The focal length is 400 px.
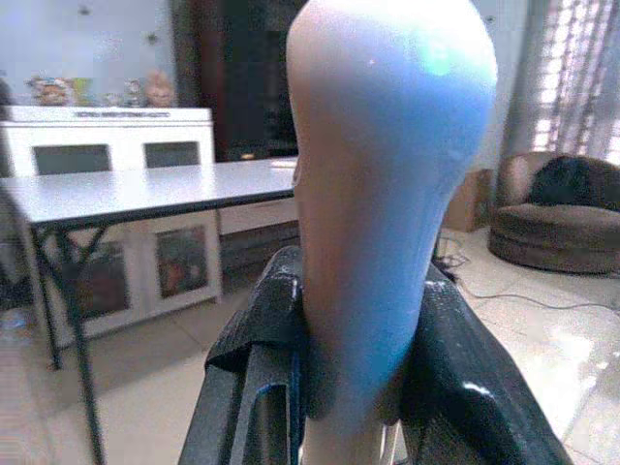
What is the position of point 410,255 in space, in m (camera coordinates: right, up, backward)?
(0.014, -0.003, -0.058)

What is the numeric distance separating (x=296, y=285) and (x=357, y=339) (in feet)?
0.049

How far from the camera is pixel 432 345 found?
0.214ft

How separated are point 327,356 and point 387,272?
20mm

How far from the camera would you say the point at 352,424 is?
72mm

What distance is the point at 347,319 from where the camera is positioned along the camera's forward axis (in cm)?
6.2

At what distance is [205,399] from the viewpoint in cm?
6.1

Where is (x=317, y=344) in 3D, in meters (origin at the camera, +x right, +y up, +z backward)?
(0.001, -0.019, -0.068)

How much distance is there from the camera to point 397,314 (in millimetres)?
61

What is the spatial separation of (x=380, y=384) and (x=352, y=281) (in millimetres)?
21

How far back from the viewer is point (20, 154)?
114.4cm

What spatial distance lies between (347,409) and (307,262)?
0.028m

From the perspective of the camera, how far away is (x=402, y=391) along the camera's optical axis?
7.2cm

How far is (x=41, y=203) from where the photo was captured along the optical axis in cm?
91.7

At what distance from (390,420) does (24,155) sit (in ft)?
4.595

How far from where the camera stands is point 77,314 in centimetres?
85.7

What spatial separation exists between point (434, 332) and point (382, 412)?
0.019m

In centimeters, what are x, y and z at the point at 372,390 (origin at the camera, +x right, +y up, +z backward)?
(1.0, -2.7, -6.7)
